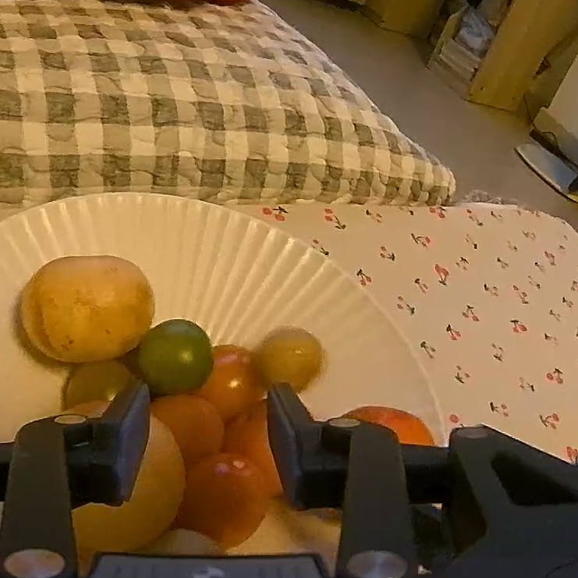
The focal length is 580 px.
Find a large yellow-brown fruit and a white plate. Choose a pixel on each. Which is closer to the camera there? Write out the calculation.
Large yellow-brown fruit: pixel (83, 307), depth ≈ 19.6 cm
White plate: pixel (222, 268), depth ≈ 27.4 cm
Depths: 19.6 < 27.4
Closer to the camera: large yellow-brown fruit
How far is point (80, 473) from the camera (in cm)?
9.6
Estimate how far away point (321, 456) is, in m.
0.098
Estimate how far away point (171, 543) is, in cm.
16.0
